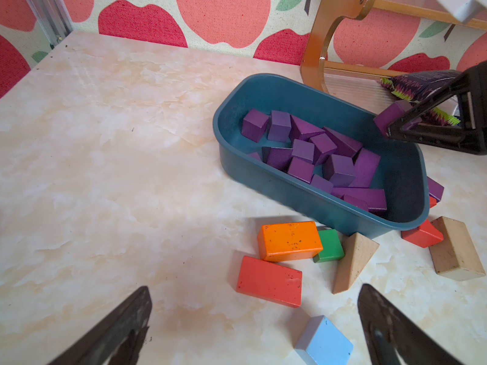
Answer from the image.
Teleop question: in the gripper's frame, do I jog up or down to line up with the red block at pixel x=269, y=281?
down
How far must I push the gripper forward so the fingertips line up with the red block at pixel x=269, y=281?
about 68 millimeters
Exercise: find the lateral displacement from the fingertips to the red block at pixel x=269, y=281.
16 millimeters right
